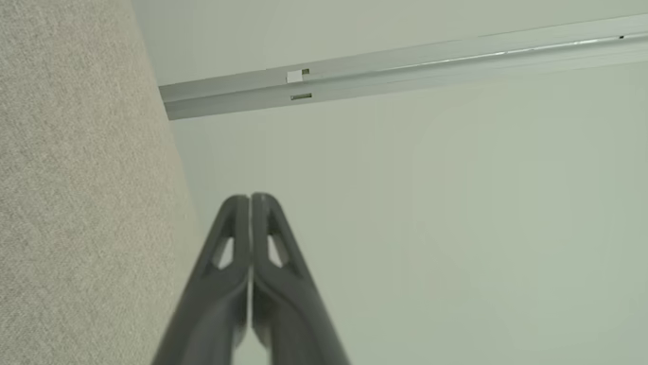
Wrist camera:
What distance is the spot at pixel column 11, row 243 from the camera at? The depth is 184 millimetres.
Distance of the spot at pixel column 495, row 206 from the lens? The spot at pixel column 495, row 206 sits about 927 millimetres away.
Along the viewing direction, how far away is the spot at pixel column 502, row 362? 1163 millimetres from the camera.
Estimate the distance between the camera and the spot at pixel column 171, row 262. Roughly 378 millimetres from the viewpoint.
